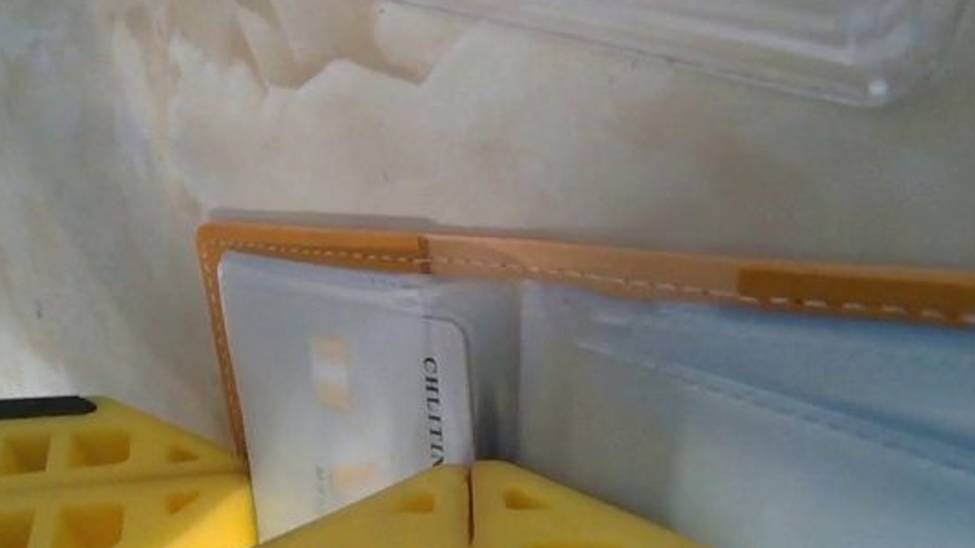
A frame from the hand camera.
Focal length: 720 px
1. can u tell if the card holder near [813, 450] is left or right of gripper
Right
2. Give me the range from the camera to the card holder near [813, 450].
Roughly 7.2 cm
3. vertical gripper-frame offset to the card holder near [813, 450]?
Up 2.1 cm
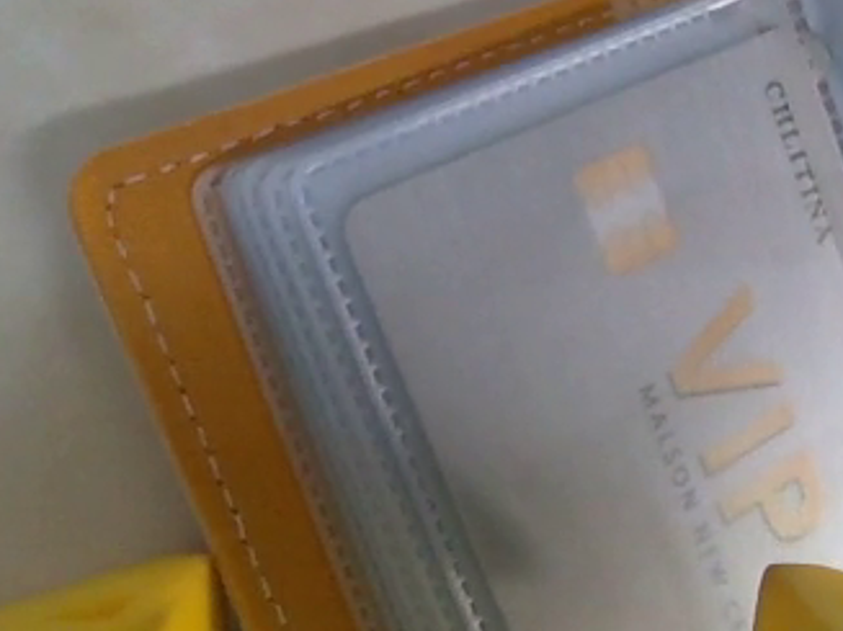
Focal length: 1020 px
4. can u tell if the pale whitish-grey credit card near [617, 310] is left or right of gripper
Right
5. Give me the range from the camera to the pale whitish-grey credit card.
Roughly 10.1 cm
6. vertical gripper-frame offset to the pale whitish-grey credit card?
Up 2.2 cm
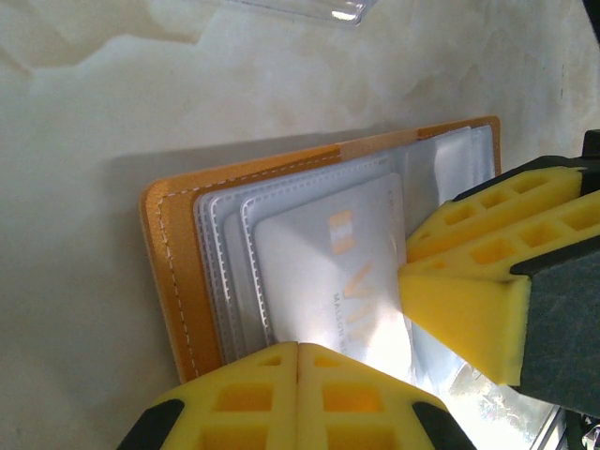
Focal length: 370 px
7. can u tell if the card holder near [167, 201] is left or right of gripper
Left
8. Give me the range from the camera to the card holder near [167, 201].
Roughly 7.7 cm
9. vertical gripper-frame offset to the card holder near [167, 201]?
Up 4.3 cm
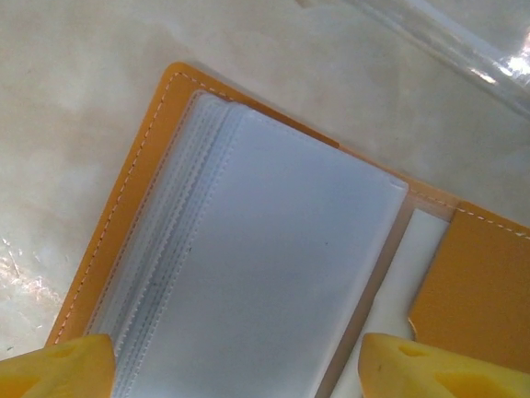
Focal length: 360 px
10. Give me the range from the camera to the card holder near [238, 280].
Roughly 11.0 cm
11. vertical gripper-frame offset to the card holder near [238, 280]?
Up 0.7 cm
